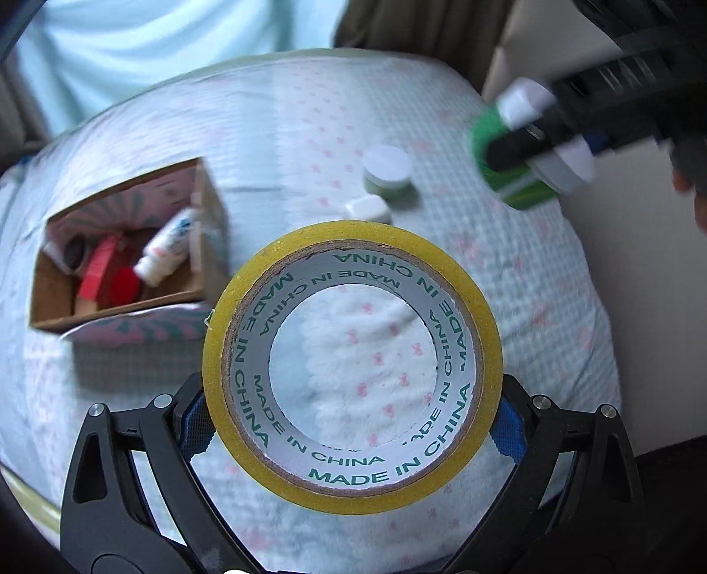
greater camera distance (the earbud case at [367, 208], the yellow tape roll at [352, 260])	The earbud case
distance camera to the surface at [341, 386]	10.9 inches
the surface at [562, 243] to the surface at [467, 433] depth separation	12.1 inches
